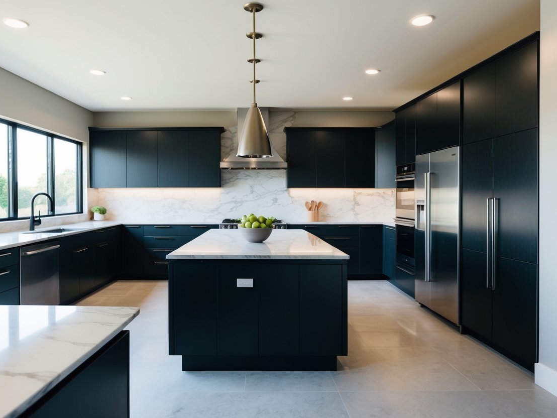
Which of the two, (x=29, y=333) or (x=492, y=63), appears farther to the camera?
(x=492, y=63)

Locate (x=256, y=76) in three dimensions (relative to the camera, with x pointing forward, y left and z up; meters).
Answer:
(4.31, 0.25, 1.51)

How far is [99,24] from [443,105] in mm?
3194

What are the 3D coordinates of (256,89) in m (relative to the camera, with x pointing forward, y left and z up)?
(4.82, 0.28, 1.52)

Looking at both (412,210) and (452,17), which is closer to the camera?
(452,17)

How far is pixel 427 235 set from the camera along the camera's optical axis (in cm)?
410

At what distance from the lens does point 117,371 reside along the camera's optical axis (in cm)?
116

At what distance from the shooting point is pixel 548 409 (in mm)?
2290

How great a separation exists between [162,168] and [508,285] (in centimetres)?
477

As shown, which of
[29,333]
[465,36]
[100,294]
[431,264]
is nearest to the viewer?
[29,333]

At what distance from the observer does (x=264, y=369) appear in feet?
9.10

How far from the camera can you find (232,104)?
226 inches

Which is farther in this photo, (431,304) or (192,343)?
(431,304)

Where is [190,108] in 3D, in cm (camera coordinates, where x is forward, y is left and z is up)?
(592, 138, 158)

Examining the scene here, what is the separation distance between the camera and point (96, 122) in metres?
6.06

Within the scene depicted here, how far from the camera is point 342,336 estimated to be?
270 cm

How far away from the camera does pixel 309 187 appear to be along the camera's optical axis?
5.99m

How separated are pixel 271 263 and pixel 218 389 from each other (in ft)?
2.95

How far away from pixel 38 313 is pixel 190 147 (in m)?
4.89

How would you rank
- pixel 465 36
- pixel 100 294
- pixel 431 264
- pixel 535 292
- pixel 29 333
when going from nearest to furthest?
pixel 29 333 < pixel 535 292 < pixel 465 36 < pixel 431 264 < pixel 100 294

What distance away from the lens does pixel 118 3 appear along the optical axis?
2.65 m

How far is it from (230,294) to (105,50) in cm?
257

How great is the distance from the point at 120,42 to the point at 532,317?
3.91 m
